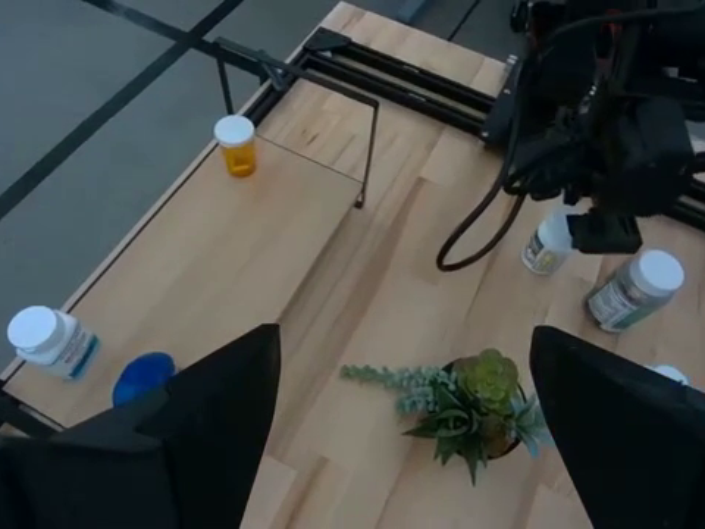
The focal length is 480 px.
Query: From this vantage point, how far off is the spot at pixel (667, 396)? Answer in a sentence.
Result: The camera sees the spot at pixel (667, 396) at a depth of 6.9 centimetres.
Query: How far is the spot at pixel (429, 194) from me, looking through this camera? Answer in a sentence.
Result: The distance between the lens and the spot at pixel (429, 194) is 67.4 centimetres.
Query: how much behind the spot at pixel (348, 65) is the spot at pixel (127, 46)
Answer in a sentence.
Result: The depth offset of the spot at pixel (127, 46) relative to the spot at pixel (348, 65) is 118.8 centimetres.
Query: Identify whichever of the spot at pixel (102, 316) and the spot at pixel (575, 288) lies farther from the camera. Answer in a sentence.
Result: Of the spot at pixel (102, 316) and the spot at pixel (575, 288), the camera is farther from the spot at pixel (575, 288).
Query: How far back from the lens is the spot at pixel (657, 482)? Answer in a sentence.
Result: Measured from the camera, the spot at pixel (657, 482) is 6.6 centimetres away.
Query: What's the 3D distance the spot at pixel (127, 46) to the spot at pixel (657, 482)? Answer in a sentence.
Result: The spot at pixel (127, 46) and the spot at pixel (657, 482) are 232.1 centimetres apart.
